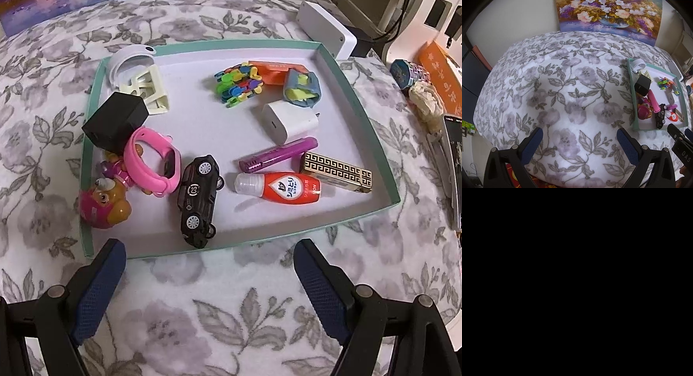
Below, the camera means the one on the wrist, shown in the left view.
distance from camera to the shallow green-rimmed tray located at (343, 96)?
0.265 m

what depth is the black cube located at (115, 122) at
0.183 m

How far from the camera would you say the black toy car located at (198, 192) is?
0.184 m

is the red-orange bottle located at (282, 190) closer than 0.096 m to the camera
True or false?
false

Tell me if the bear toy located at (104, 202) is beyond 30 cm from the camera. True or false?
false

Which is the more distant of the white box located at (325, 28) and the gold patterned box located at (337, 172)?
the white box

